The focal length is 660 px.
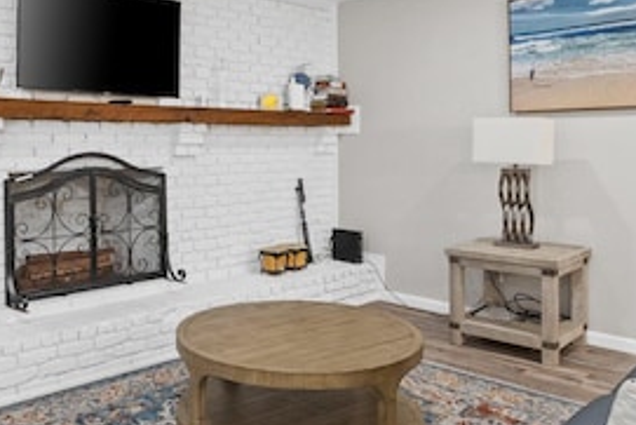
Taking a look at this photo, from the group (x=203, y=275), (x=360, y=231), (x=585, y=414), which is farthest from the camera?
(x=360, y=231)

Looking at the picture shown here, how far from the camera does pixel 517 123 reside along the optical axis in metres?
4.05

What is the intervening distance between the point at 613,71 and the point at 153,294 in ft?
9.83

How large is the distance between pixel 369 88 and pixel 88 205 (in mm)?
2421

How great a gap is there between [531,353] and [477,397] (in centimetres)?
90

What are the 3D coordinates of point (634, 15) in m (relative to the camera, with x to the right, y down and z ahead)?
(1.77, -1.14, 3.94)

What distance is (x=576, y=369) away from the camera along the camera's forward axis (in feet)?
12.6

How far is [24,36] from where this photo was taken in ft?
10.8

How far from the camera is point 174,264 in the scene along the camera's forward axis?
13.8 ft

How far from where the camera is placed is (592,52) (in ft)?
13.4

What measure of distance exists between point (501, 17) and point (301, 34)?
147cm

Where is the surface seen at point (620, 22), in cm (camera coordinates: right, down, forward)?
(171, -111, 399)

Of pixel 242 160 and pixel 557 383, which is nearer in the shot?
pixel 557 383

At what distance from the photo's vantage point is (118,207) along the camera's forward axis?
12.8 ft

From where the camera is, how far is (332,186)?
5418mm

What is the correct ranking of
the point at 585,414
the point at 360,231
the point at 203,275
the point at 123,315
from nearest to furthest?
the point at 585,414 → the point at 123,315 → the point at 203,275 → the point at 360,231

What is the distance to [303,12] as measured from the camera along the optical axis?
507cm

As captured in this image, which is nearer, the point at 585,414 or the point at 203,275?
the point at 585,414

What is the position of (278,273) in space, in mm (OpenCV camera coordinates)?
(-303, 407, 4650)

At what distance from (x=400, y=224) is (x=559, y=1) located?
6.11ft

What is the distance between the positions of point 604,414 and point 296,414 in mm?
1223

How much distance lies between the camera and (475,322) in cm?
410
